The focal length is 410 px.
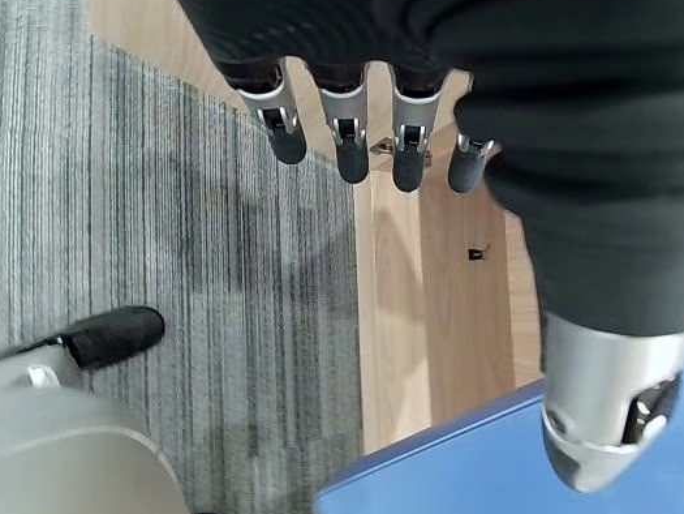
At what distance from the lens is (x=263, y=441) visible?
2.056 feet

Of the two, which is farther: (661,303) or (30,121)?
(30,121)

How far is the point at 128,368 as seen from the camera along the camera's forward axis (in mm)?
559

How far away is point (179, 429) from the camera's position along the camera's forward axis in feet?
1.893

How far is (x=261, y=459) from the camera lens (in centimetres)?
62.2

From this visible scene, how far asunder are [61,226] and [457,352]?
2.048 ft

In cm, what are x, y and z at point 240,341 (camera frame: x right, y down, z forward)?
(-15.1, 12.8, 62.5)

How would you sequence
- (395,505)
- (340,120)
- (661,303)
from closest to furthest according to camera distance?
(661,303) → (340,120) → (395,505)

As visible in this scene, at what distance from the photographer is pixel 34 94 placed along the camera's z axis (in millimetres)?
547

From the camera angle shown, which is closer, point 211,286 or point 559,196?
point 559,196

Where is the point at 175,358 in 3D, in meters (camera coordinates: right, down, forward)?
(-0.229, 0.141, 0.585)

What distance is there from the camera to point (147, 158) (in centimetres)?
59.4

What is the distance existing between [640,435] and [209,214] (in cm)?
61.3

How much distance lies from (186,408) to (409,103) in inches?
22.31

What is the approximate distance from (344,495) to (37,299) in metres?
0.486

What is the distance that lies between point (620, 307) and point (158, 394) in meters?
0.614

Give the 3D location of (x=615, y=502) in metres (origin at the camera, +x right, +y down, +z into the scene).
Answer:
(0.115, 0.103, 0.157)

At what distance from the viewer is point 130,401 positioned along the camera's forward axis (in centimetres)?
55.6

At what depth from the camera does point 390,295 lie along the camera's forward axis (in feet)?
2.224

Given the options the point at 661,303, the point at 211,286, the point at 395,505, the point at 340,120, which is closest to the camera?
the point at 661,303

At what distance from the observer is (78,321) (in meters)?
0.535

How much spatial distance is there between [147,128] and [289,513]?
23.90 inches

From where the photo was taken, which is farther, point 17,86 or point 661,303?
point 17,86
